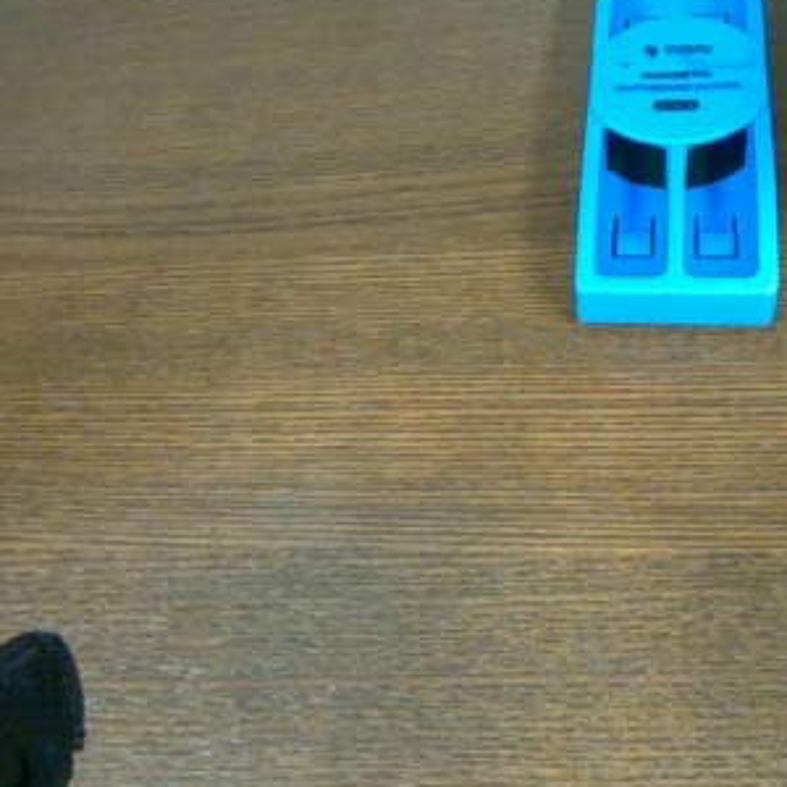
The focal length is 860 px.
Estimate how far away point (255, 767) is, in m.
0.191
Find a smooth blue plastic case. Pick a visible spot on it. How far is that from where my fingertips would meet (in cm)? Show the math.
Where the fingertips would meet: pixel (497, 673), depth: about 9.5 cm
Smooth blue plastic case: pixel (680, 234), depth: about 22.5 cm
Ahead = object depth - fingertip depth = 22.5 - 9.5 = 13.0 cm
Right of the fingertips: about 4.7 cm
Down from the fingertips: about -7.0 cm
Straight-line distance = sqrt(ahead^2 + right^2 + down^2) = sqrt(13.0^2 + 4.7^2 + (-7.0)^2) = 15.5 cm
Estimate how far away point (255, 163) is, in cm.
29.4
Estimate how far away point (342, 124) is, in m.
0.299
